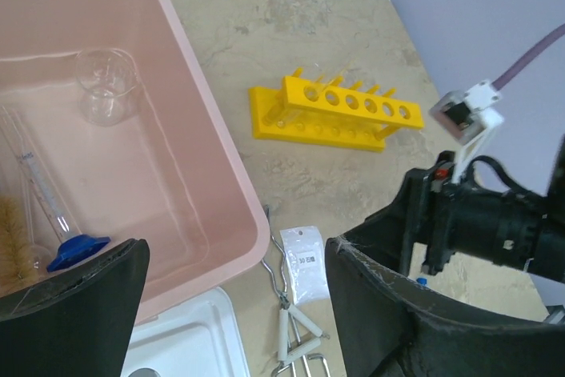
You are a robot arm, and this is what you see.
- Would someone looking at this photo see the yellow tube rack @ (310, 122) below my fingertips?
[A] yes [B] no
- [B]
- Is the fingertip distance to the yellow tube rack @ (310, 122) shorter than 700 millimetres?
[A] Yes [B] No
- [A]
